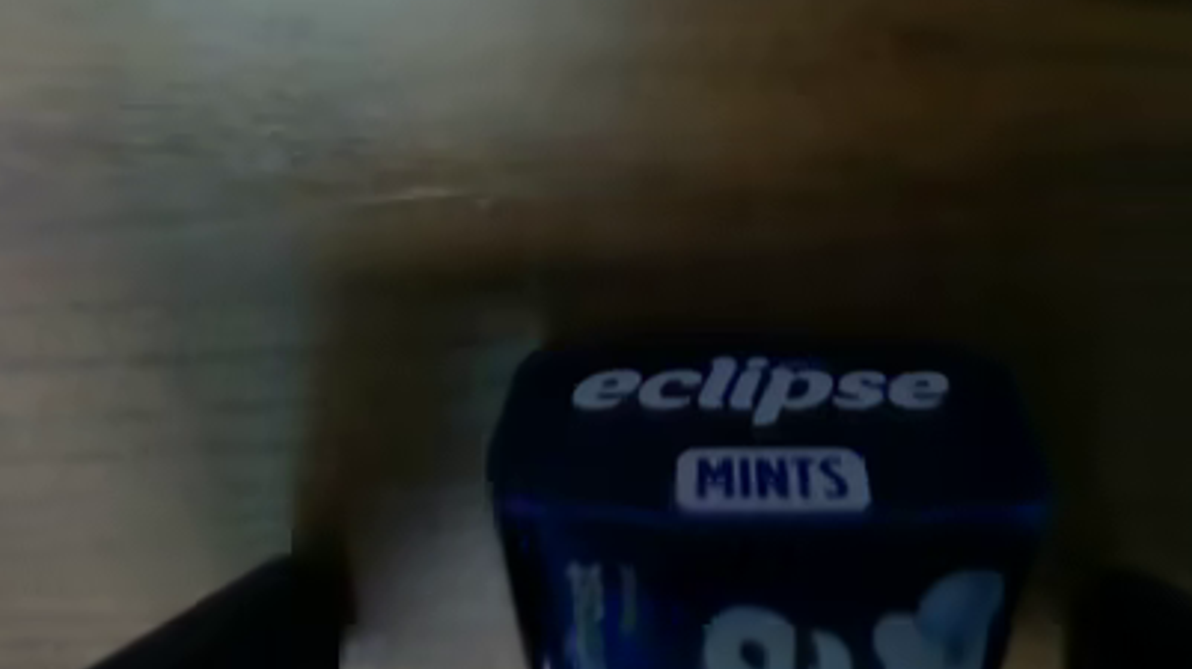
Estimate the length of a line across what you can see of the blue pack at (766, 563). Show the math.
Real size ≈ 3.6 cm
Edge pixels: (506, 563), (1027, 563)
Size in pixels = 1027 − 506 = 521 px
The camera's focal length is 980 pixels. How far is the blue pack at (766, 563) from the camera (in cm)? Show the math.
Depth = focal length × real size / size in pixels = 980 × 3.6 / 521 = 6.8 cm
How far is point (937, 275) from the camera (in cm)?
8.2
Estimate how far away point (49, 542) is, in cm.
9.3
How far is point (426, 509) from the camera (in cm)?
9.2
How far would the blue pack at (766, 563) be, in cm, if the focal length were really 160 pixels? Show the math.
Depth = focal length × real size / size in pixels = 160 × 3.6 / 521 = 1.1 cm
